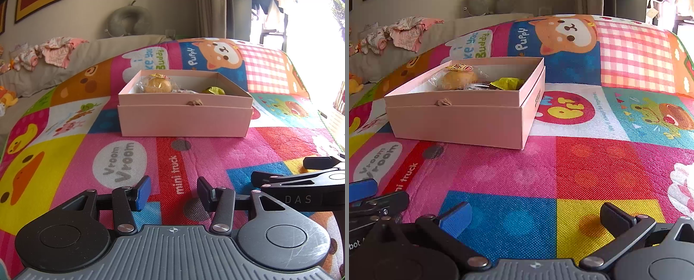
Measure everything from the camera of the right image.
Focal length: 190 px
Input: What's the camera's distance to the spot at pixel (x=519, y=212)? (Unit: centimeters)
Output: Its depth is about 15.2 centimeters.
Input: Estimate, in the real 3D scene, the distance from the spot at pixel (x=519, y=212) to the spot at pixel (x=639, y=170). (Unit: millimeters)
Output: About 136 millimeters apart.
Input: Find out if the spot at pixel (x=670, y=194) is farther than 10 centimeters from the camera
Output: Yes.
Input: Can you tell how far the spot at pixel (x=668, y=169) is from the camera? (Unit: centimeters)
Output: Somewhere near 18.2 centimeters.
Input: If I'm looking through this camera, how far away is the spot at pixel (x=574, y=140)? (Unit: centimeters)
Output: It's about 23.3 centimeters away.
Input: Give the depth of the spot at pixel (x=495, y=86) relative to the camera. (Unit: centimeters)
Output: The camera is 25.4 centimeters from the spot at pixel (x=495, y=86).
